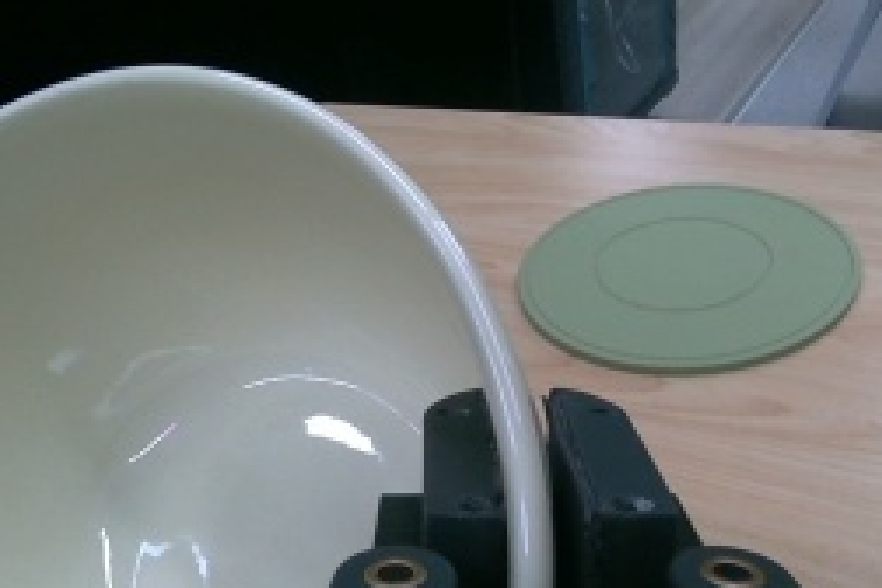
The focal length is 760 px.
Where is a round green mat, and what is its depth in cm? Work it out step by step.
Pixel: (691, 274)
Edge pixels: (519, 280), (859, 280)
Size in the image = 859 - 519 = 340 px
Real size ~ 15.6 cm
Depth = focal length * real size / size in the image = 760 * 15.6 / 340 = 34.9 cm
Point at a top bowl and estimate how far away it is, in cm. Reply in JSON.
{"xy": [99, 446], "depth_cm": 17.8}
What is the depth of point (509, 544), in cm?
7.8
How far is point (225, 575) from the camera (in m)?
0.172
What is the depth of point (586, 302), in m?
0.364
